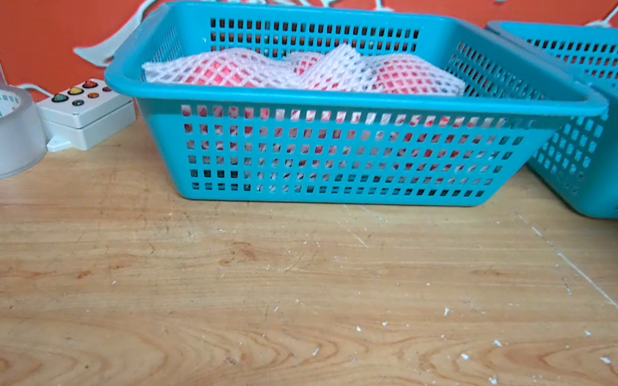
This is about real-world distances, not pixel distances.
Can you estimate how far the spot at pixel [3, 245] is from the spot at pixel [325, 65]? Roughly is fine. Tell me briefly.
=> Roughly 12 inches.
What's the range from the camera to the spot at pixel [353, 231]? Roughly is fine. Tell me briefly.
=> Roughly 12 inches from the viewpoint.
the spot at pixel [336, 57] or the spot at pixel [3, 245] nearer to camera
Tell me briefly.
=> The spot at pixel [3, 245] is in front.
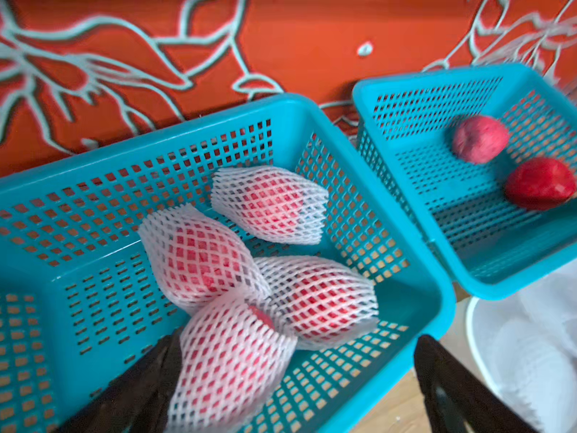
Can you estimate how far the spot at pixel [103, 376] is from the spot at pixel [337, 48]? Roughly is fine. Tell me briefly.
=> Roughly 16 inches.
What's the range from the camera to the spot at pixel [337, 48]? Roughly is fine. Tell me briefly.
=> Roughly 11 inches from the viewpoint.
